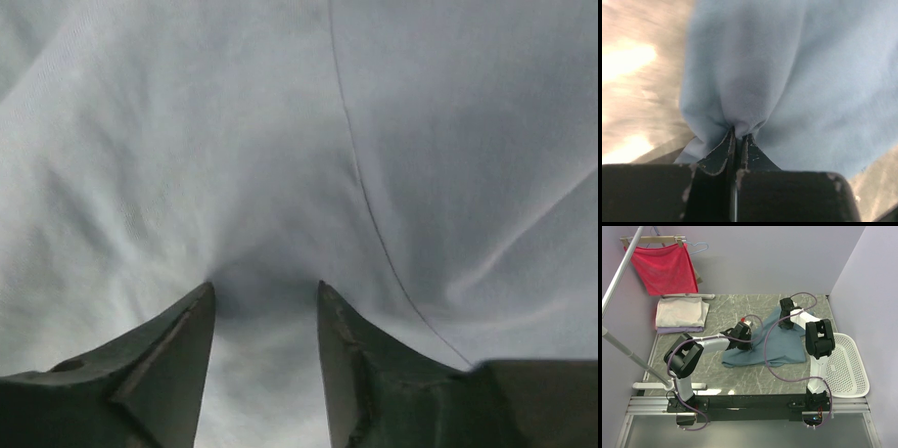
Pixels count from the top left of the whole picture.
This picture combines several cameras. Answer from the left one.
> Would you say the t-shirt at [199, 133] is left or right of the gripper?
Left, as far as I can tell.
